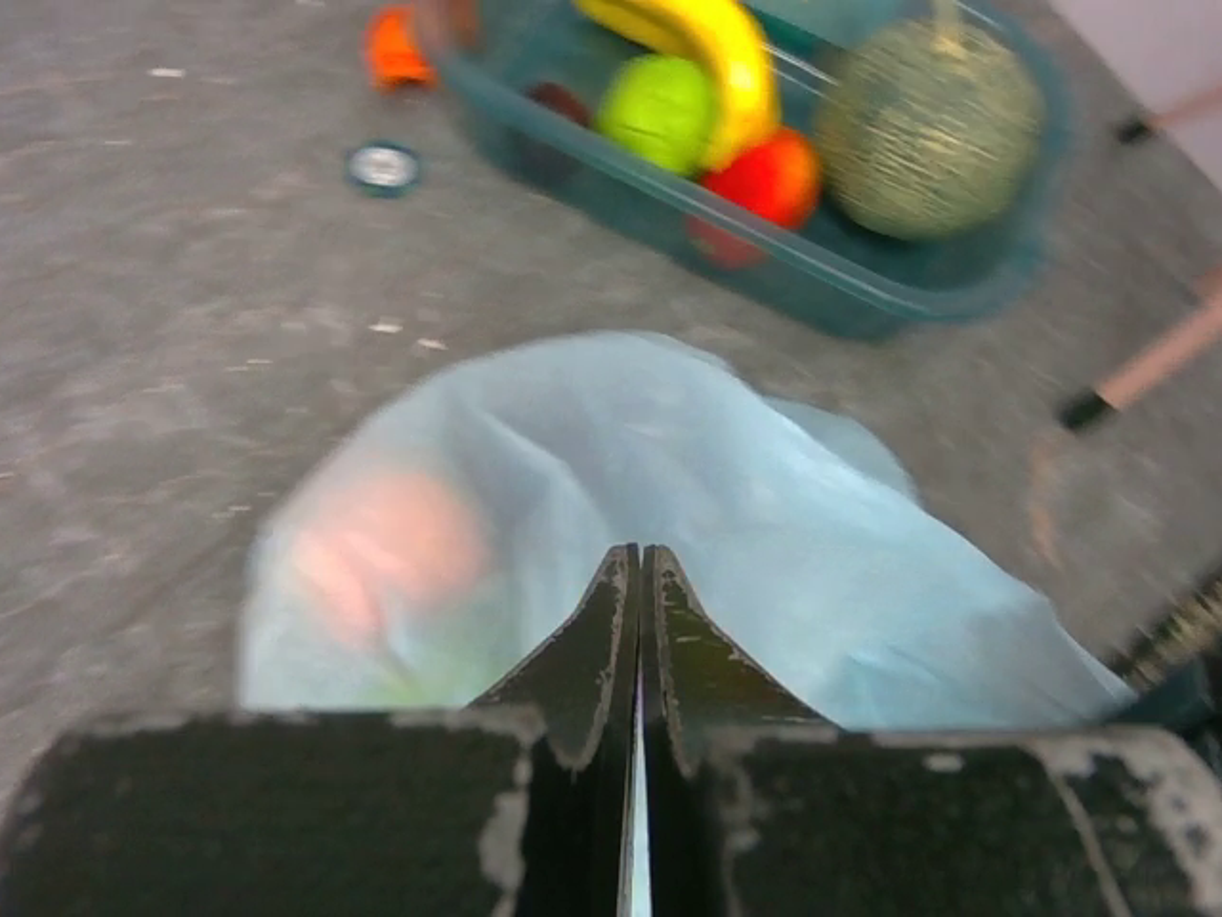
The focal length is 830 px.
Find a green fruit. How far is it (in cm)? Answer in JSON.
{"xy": [659, 109], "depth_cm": 44.7}
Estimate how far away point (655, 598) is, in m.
0.116
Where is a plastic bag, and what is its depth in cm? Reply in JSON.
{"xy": [587, 444], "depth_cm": 34.3}
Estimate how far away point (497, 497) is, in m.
0.332
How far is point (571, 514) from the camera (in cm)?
32.3
